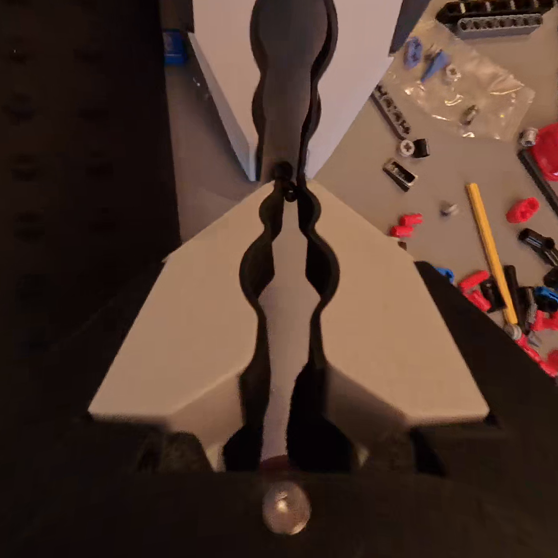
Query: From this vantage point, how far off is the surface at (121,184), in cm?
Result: ~14.9 centimeters
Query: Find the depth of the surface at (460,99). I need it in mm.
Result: ~197 millimeters
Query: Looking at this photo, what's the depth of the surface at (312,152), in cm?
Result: ~15.5 centimeters
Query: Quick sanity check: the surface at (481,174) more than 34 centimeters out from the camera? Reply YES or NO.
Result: NO
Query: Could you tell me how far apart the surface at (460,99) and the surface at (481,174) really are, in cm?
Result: ~4.0 centimeters
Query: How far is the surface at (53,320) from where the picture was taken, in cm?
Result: ~14.5 centimeters
